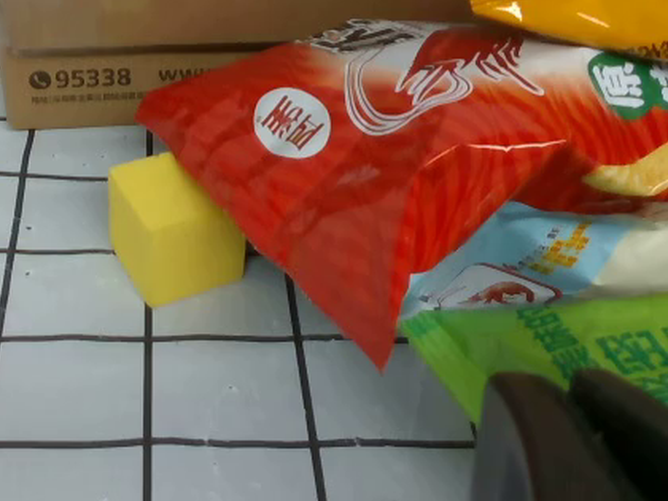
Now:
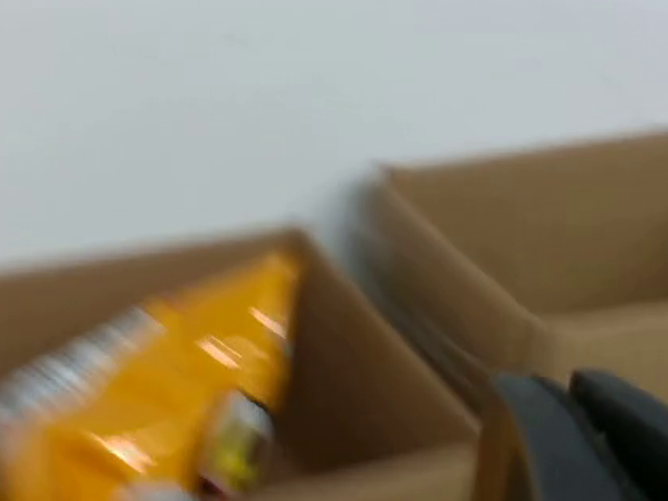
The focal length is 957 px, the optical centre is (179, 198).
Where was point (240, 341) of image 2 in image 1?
out of view
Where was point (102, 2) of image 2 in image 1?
out of view
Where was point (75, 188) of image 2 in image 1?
out of view
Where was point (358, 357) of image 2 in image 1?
out of view
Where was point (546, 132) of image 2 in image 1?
out of view
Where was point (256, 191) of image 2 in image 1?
out of view
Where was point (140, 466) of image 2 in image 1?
out of view
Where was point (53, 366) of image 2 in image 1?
out of view
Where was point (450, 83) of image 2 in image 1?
out of view
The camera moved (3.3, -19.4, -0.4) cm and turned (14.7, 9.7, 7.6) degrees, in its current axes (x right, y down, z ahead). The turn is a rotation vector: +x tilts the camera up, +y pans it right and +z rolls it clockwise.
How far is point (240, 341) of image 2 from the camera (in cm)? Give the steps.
In image 1: out of view, so can't triangulate
Depth by eye ≈ 48.8 cm
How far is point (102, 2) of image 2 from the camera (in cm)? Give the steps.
In image 1: out of view, so can't triangulate
Depth by eye ≈ 49.1 cm
